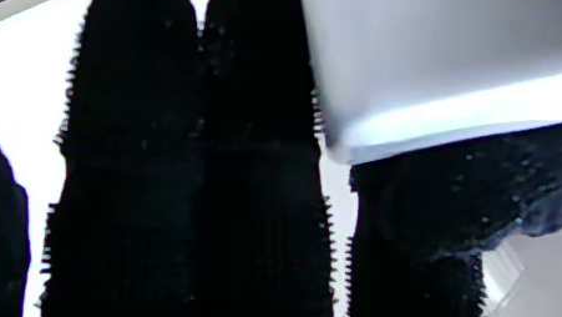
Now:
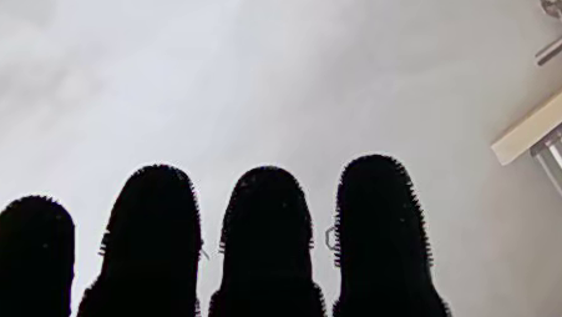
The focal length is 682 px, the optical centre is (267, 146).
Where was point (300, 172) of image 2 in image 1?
out of view
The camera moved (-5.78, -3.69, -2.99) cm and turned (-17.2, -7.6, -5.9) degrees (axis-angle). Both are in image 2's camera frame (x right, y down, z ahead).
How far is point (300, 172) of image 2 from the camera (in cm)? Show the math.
In image 1: out of view, so can't triangulate
Depth by eye: about 66.8 cm
